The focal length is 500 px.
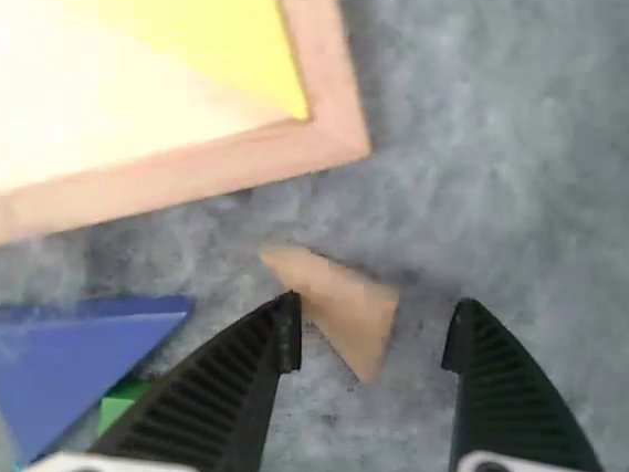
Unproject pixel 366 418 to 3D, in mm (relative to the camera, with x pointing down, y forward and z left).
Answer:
(53, 146, -15)

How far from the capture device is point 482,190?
117 mm

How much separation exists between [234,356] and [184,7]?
6.7 cm

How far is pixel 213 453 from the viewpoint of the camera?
3.17 inches

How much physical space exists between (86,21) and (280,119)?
0.041 metres

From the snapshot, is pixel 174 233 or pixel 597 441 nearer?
pixel 174 233

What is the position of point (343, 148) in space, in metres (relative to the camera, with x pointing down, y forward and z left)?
(-0.018, 0.102, -0.006)

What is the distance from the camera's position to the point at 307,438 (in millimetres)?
149

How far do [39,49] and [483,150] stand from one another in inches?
3.74

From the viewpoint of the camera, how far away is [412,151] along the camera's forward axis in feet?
0.368

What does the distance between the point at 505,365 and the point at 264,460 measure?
8.5 cm

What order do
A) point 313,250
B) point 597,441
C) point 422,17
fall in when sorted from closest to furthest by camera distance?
point 422,17 < point 313,250 < point 597,441

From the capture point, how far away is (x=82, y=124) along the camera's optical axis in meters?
0.105

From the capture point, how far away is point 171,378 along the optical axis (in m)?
0.094

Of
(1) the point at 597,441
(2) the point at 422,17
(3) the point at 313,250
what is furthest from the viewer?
(1) the point at 597,441

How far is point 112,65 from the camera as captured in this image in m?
0.101

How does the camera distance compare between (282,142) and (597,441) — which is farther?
(597,441)

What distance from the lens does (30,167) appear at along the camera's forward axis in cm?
10.9

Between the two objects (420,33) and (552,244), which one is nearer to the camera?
(420,33)

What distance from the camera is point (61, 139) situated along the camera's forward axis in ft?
0.349

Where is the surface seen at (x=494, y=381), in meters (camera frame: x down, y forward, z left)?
(0.028, 0.096, -0.034)
